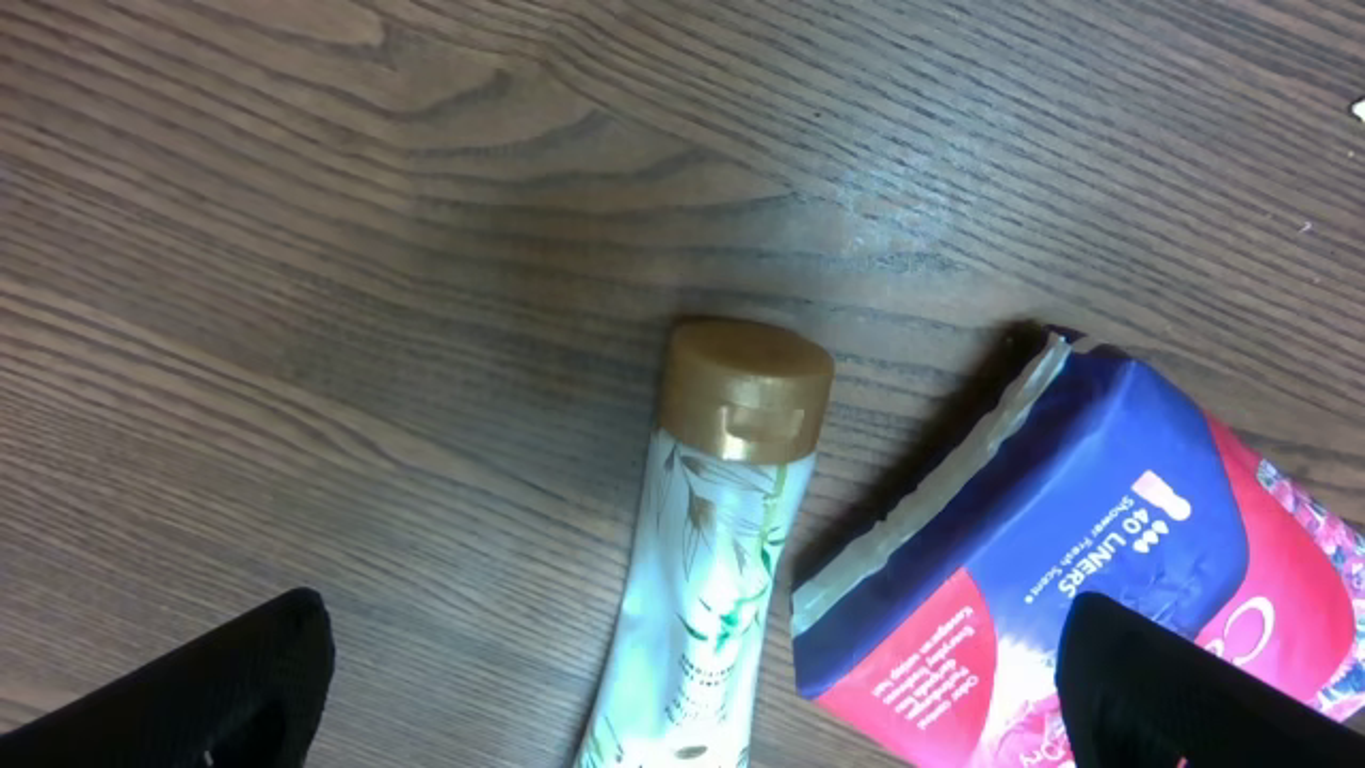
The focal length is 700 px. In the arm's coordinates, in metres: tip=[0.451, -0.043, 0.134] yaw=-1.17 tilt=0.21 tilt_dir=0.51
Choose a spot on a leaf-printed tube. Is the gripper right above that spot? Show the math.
Leaf-printed tube: at (747, 372)
Spot straight below the gripper: (689, 427)
Gap right in the picture ~ 0.016 m
Gap up in the picture ~ 0.016 m
Picture right, in the arm's axes = (cos(yaw), sin(yaw)) = (cos(-1.17), sin(-1.17)) = (0.390, -0.921)
Picture up, in the arm's axes = (-sin(yaw), cos(yaw)) = (0.921, 0.390)
Move = gap right * picture right + gap up * picture up = 0.016 * (0.390, -0.921) + 0.016 * (0.921, 0.390) = (0.021, -0.008) m
Target = tip + move = (0.451, -0.043) + (0.021, -0.008) = (0.472, -0.051) m
Length of the move = sqrt(0.021**2 + (-0.008)**2) = 0.022 m
Lined up (within 0.02 m)? 0.022 >= 0.02, so no
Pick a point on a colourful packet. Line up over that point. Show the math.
Colourful packet: at (1101, 493)
Spot straight below the gripper: (689, 427)
Gap right in the picture ~ 0.106 m
Gap up in the picture ~ -0.012 m
Picture right, in the arm's axes = (cos(yaw), sin(yaw)) = (cos(-1.17), sin(-1.17)) = (0.390, -0.921)
Picture up, in the arm's axes = (-sin(yaw), cos(yaw)) = (0.921, 0.390)
Move = gap right * picture right + gap up * picture up = 0.106 * (0.390, -0.921) + (-0.012) * (0.921, 0.390) = (0.030, -0.102) m
Target = tip + move = (0.451, -0.043) + (0.030, -0.102) = (0.481, -0.145) m
Length of the move = sqrt(0.030**2 + (-0.102)**2) = 0.106 m
Lined up before the move (within 0.02 m)? 0.106 >= 0.02, so no
